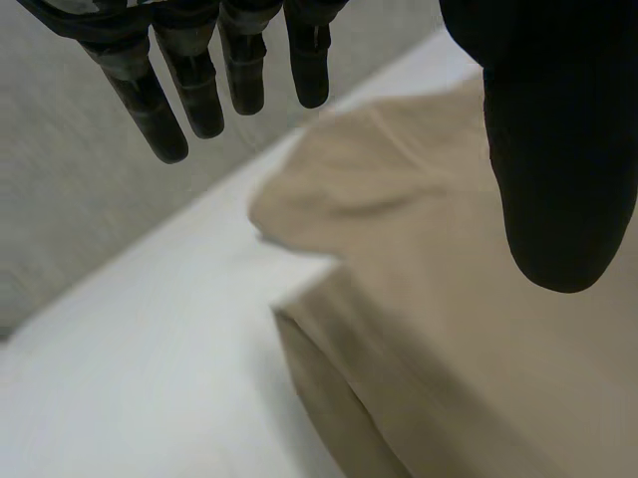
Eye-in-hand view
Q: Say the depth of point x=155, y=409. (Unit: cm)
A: Maybe 34.0 cm.
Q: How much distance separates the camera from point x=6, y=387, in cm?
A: Roughly 52.3 cm from the viewpoint.
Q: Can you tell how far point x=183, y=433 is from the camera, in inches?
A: That's 11.9 in.
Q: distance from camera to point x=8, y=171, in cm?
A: It's roughly 61.9 cm from the lens.
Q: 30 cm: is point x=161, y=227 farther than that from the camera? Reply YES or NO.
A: YES
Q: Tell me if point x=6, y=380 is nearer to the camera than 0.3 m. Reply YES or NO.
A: NO
